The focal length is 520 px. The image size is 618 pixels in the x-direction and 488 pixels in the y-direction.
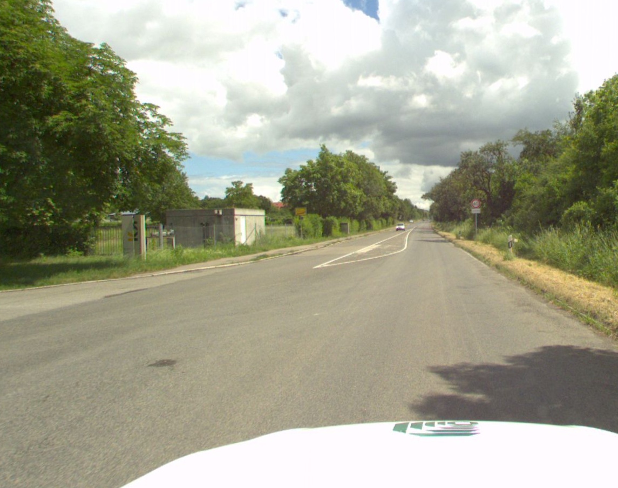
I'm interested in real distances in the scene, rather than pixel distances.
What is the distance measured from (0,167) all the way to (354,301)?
1256 centimetres

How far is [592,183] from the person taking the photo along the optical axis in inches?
784

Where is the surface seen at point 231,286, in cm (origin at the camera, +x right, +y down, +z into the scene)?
(-181, 109, 1456)

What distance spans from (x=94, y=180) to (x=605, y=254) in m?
16.8

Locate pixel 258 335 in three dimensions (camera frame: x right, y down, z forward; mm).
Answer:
(-591, 1251, 7671)

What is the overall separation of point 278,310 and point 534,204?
23.1 metres

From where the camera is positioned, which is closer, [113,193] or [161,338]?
[161,338]

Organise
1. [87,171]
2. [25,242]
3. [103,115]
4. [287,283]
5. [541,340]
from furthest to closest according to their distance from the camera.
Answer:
[25,242] > [87,171] > [103,115] > [287,283] > [541,340]

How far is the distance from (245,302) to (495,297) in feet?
16.6

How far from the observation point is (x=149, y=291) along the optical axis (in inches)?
569

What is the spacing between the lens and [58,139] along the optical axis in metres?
19.1

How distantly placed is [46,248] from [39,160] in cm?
1865

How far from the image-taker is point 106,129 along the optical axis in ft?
57.5

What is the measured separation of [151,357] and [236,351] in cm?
95

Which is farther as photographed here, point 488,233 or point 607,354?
point 488,233

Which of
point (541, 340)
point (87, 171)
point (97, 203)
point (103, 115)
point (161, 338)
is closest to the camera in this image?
point (541, 340)

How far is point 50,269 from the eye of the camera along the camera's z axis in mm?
20462

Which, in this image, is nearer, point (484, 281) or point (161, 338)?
point (161, 338)

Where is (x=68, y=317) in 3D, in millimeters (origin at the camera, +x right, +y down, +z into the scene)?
(-4216, 1325, 11037)

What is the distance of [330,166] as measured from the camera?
5805cm

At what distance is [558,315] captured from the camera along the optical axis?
801 cm

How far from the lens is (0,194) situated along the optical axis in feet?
58.5

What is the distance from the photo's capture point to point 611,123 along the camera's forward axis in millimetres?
18510
